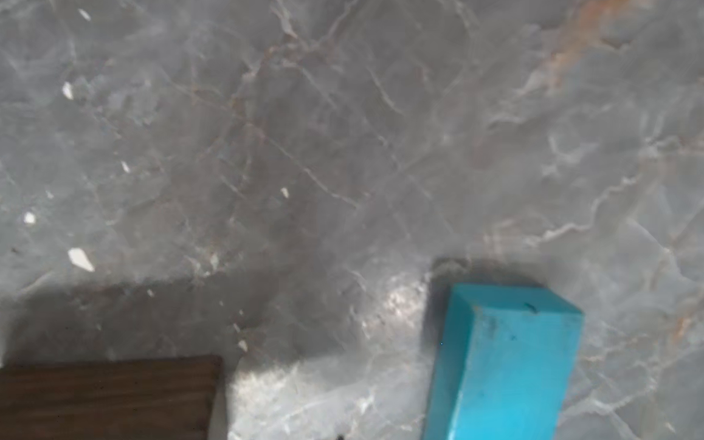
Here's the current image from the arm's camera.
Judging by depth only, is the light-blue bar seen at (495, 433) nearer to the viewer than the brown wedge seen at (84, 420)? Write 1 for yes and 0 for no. 0
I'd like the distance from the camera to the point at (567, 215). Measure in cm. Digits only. 11.8
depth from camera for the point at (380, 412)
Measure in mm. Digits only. 122
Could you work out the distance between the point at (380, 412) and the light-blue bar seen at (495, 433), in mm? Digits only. 31
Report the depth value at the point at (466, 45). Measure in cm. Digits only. 10.3
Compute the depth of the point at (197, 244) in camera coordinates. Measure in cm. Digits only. 10.1
